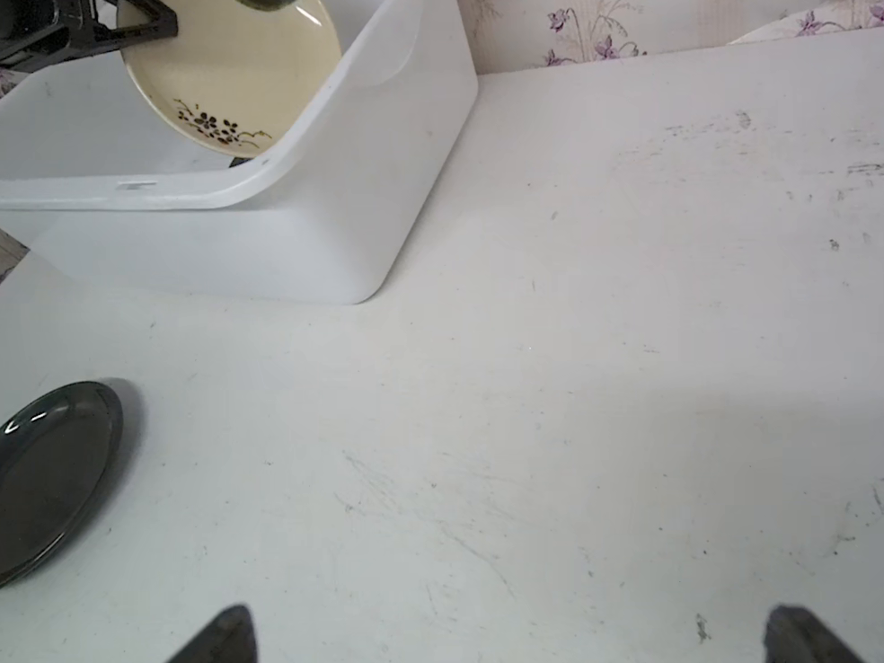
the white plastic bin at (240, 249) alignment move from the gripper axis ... 17.0 cm left, 6.8 cm down
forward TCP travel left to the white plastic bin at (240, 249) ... 30.6 cm
